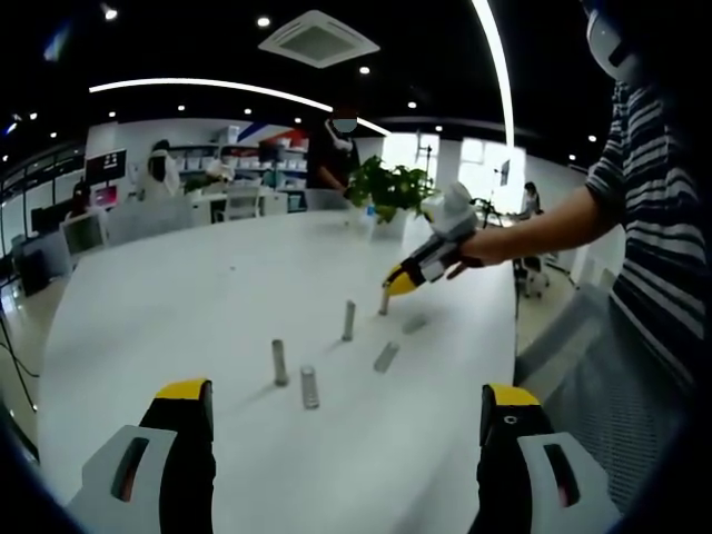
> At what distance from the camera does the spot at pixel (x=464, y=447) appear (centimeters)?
16.4 centimeters
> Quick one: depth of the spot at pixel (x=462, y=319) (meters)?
0.393 meters
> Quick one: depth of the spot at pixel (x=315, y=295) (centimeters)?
43.4 centimeters
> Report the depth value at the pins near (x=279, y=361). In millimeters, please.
219 millimeters
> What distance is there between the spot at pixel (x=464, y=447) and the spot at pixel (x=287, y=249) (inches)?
25.2 inches
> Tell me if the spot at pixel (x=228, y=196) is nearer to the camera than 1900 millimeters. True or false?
False
